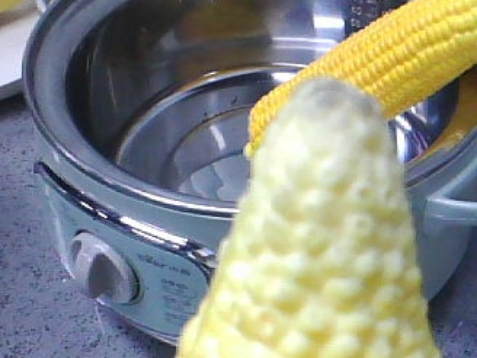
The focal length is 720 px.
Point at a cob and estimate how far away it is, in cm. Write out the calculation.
Position in the image: (409, 53)
Edge pixels: (382, 16), (429, 94)
Size in the image = sqrt((429 - 382)^2 + (94 - 16)^2) = 91 px
Actual size: about 4.5 cm
Depth = focal length * actual size / size in the image = 720 * 4.5 / 91 = 35.6 cm
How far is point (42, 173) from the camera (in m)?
0.32
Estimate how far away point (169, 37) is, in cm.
44.0
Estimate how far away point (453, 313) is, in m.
0.41
